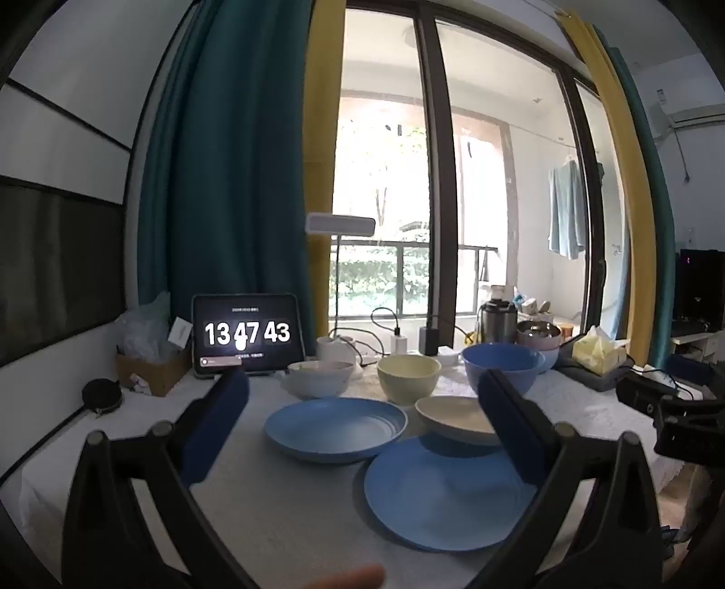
The spot at column 193, row 198 to the spot at column 360, row 476, how far, in centimeters?
64.8 centimetres
Is the spot at column 463, row 182 nearer the camera than the spot at column 234, row 323, or is it the reverse?
The spot at column 234, row 323
How far from the camera would you say the spot at column 463, row 467 is, in centimeters?
27.8 centimetres
Checking: how far is the spot at column 193, row 198 from my camera right now, in centimeters?
54.5 centimetres
Give me the direct distance from the spot at column 463, row 182 to the spot at column 305, row 150. (in centimeters)
203.2 centimetres
How far away from the viewer does the spot at column 535, row 171 sit, in centimeters?
218.4 centimetres
What's the z-distance of the spot at column 360, row 476 from the camera, in centimeters?
27.7 centimetres
Is the camera more than 80 centimetres away from the spot at column 305, row 150? Return a boolean.
False
